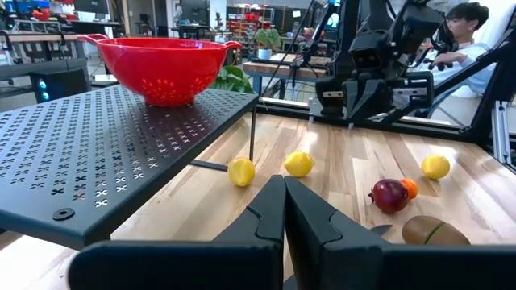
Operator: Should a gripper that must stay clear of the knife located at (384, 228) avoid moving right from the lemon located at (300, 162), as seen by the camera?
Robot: yes
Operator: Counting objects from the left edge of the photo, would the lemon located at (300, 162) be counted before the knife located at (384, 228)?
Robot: yes
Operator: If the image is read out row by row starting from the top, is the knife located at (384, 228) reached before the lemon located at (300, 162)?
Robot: no
